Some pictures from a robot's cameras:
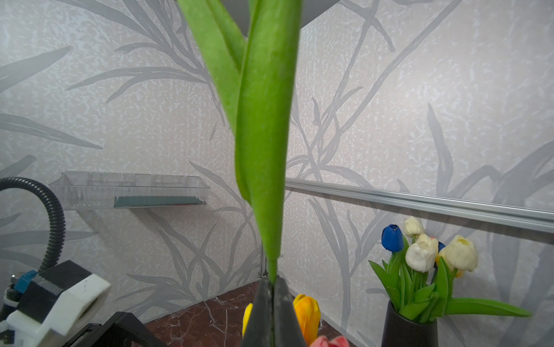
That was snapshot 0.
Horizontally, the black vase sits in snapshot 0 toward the right.
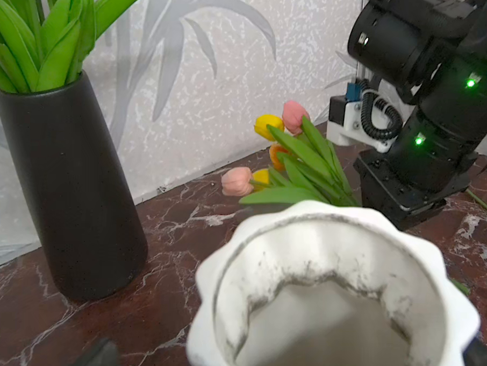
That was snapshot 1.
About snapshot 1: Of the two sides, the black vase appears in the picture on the left.
